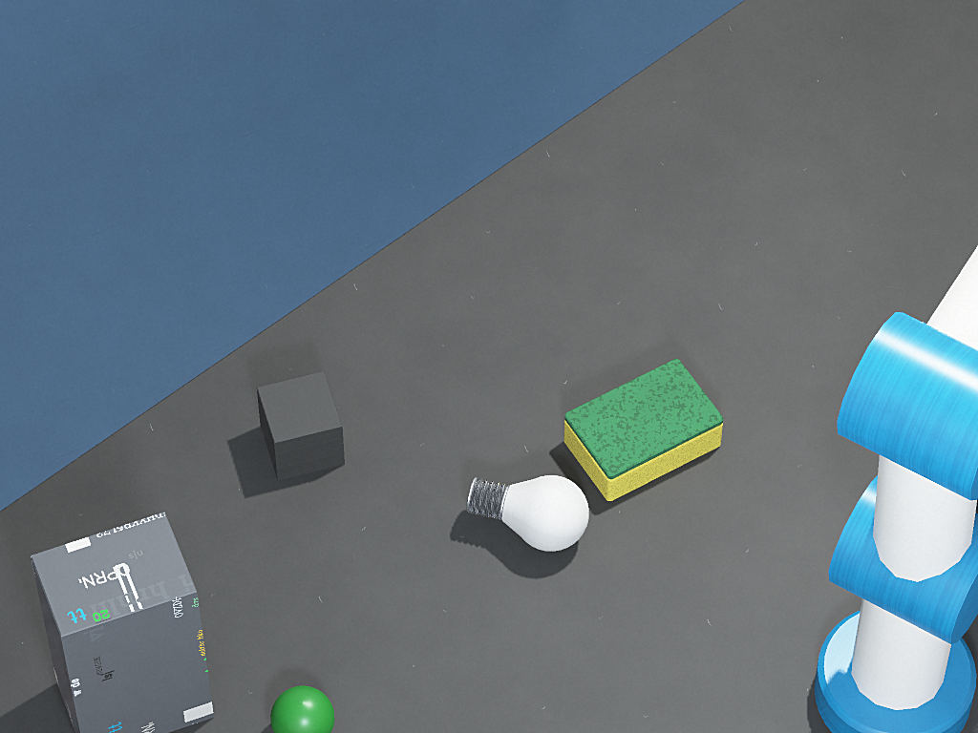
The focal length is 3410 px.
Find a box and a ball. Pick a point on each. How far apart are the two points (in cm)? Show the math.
Box: at (125, 630), depth ≈ 216.6 cm
Ball: at (302, 711), depth ≈ 225.1 cm
Gap in the image plane ≈ 12.3 cm
Depth gap = 225.1 − 216.6 = 8.5 cm
Total distance = √(gap in the image plane² + depth gap²) = √(12.3² + 8.5²) = 15.0 cm
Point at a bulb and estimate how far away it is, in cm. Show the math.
Location: (535, 509)
Edges: (475, 513), (588, 513)
Apparent size = 588 − 475 = 113 px
Actual size ≈ 8.0 cm
Depth = focal length × actual size ÷ apparent size = 3410 × 8.0 ÷ 113 = 241.4 cm
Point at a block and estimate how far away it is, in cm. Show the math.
Location: (301, 426)
Edges: (289, 379), (312, 472)
Apparent size = √((312 − 289)² + (472 − 379)²) = 96 px
Actual size ≈ 6.8 cm
Depth = focal length × actual size ÷ apparent size = 3410 × 6.8 ÷ 96 = 241.5 cm
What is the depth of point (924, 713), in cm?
225.9
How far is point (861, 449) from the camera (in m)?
2.421
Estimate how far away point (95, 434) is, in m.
3.350
